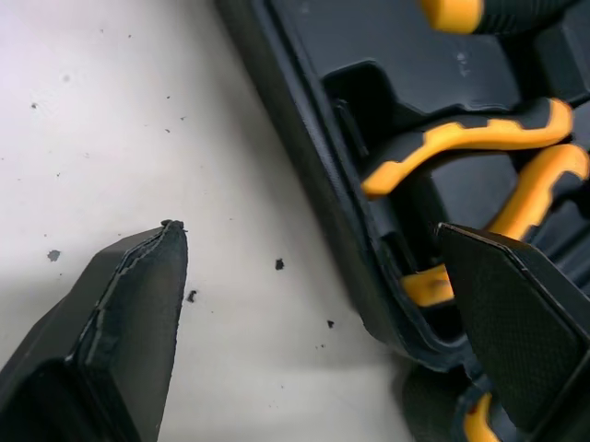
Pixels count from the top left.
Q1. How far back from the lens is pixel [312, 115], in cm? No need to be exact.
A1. About 10cm.

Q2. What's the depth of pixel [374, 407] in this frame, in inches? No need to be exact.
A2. About 5in.

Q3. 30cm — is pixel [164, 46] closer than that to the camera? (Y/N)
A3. Y.

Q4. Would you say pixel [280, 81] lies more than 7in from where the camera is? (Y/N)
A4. N.

